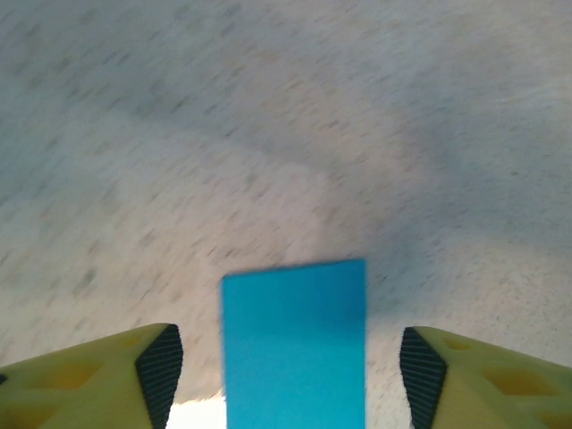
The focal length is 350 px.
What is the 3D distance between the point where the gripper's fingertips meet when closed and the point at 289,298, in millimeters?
101

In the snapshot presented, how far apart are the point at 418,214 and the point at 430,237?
0.022 meters

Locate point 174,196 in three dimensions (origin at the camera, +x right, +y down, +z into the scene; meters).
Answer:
(-0.051, -0.008, 0.161)

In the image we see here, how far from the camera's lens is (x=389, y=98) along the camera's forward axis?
0.743ft

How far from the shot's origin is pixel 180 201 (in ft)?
0.531

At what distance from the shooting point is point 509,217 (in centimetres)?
30.5

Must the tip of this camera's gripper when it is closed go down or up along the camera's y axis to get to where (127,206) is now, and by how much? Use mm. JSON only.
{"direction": "up", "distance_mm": 37}

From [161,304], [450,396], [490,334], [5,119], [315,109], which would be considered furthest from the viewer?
[490,334]

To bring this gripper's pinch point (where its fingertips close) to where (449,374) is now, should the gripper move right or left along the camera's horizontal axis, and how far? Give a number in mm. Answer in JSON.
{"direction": "right", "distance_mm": 33}

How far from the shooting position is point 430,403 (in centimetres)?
8.2

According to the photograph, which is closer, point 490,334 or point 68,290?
point 68,290

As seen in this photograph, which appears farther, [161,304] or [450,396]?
[161,304]

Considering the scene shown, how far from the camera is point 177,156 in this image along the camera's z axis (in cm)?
16.0

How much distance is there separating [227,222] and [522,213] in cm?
28.3

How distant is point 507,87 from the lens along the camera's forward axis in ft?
0.971

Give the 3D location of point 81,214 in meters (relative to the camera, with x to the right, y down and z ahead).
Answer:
(-0.084, 0.000, 0.142)

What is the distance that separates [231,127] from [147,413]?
0.423 ft

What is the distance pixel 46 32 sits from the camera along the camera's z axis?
0.134 meters

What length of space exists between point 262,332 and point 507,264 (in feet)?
0.791

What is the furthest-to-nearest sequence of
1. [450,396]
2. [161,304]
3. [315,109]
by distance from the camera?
[315,109]
[161,304]
[450,396]

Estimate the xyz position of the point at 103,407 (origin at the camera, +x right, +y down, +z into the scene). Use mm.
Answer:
(-33, 35, 62)

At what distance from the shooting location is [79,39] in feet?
0.458

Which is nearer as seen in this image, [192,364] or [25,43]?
[25,43]

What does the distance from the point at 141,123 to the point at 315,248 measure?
0.366 ft

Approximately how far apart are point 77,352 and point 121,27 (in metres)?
0.134

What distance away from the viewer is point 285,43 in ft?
0.613

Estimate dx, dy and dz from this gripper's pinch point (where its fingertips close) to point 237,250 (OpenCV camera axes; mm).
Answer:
(-26, -16, 84)
